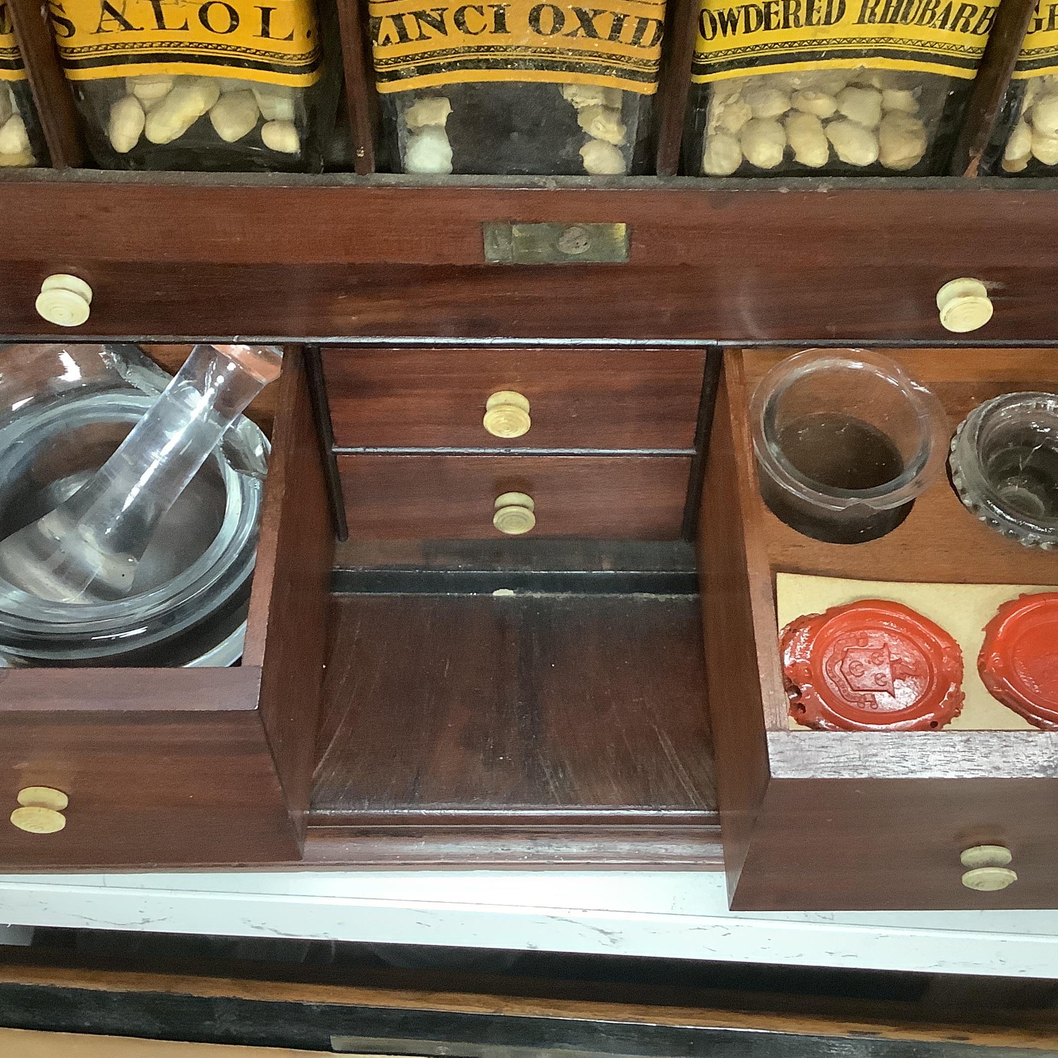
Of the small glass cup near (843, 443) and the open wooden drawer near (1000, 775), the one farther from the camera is the small glass cup.
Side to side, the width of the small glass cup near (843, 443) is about 48 mm.
